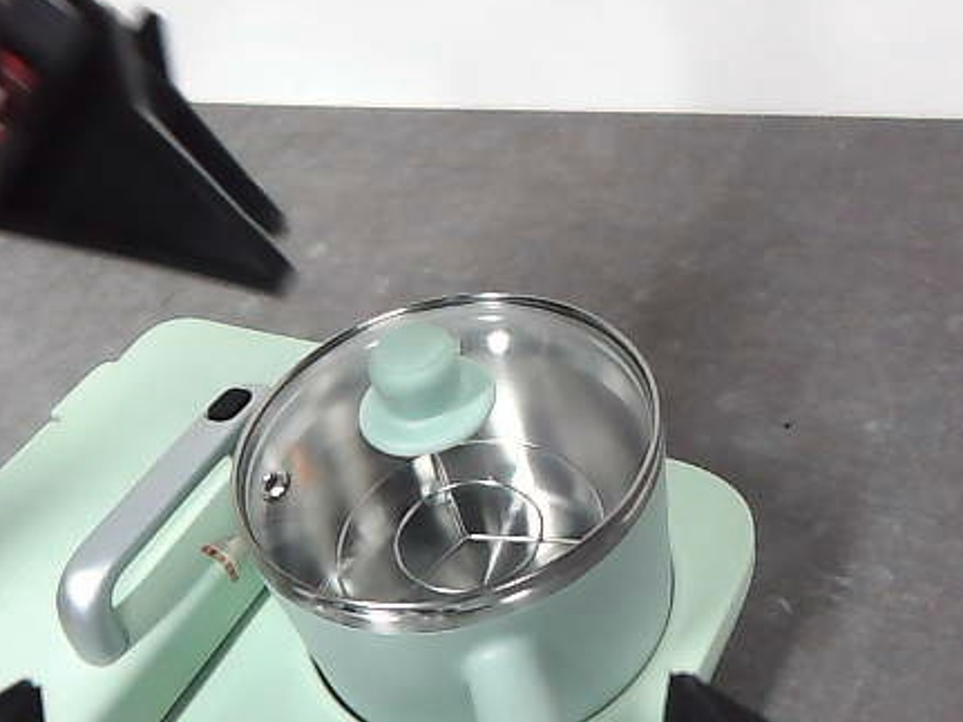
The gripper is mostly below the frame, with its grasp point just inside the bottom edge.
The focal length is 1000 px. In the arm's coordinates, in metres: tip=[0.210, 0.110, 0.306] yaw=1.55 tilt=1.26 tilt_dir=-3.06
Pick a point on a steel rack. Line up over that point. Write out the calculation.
Steel rack: at (481, 521)
Spot straight below the gripper: below the picture
Error right in the picture ≈ -0.002 m
Error up in the picture ≈ 0.202 m
Picture right, in the arm's axes = (cos(yaw), sin(yaw)) = (cos(1.55), sin(1.55)) = (0.021, 1.000)
Picture up, in the arm's axes = (-sin(yaw), cos(yaw)) = (-1.000, 0.021)
Move = error right · picture right + error up · picture up = -0.002 · (0.021, 1.000) + 0.202 · (-1.000, 0.021) = (-0.202, 0.002) m
Target = tip + move = (0.210, 0.110) + (-0.202, 0.002) = (0.008, 0.112) m
Distance to move = √((-0.202)² + 0.002²) = 0.202 m
Lined up to begin with (within 0.02 m)? 0.202 ≥ 0.02, so no
